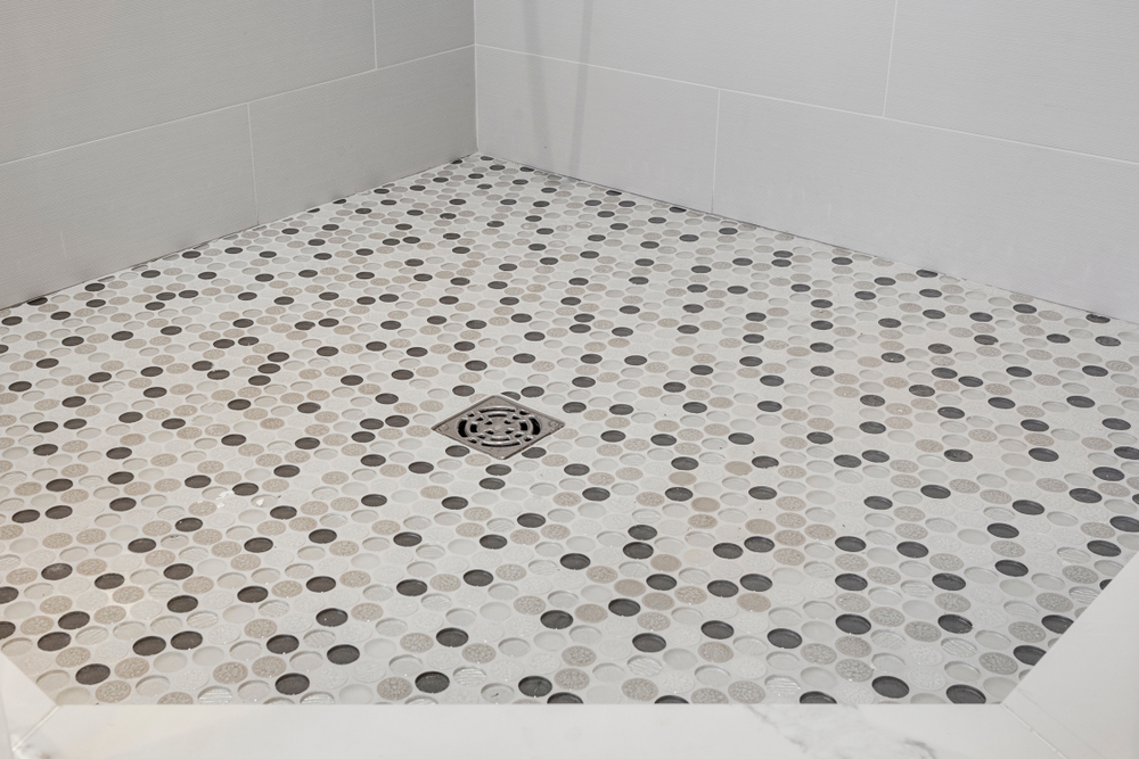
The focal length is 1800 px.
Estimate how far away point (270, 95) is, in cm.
259.2
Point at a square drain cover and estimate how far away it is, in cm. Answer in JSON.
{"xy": [498, 427], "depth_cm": 215.1}
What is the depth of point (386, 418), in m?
2.166
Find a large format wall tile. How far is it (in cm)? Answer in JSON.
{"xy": [599, 124], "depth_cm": 276.8}
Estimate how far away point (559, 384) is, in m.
2.232
